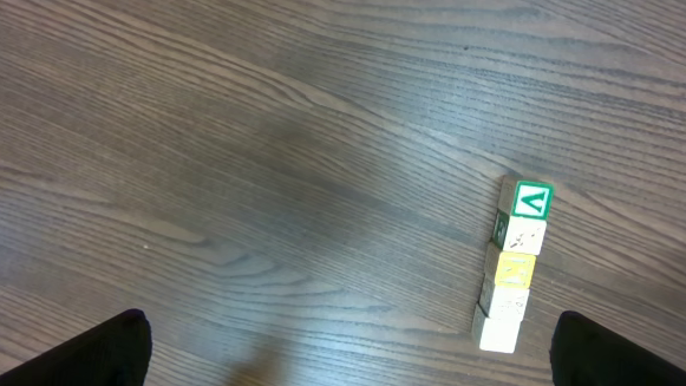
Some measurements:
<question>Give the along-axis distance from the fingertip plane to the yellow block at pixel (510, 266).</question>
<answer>0.189 metres.</answer>
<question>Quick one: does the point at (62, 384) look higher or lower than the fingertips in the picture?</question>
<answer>Lower.</answer>
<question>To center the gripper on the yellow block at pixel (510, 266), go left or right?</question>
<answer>Right.</answer>
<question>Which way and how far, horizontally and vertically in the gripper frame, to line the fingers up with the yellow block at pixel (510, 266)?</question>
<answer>0.137 metres right / 0.119 metres down.</answer>
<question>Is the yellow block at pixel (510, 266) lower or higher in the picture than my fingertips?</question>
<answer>Higher.</answer>
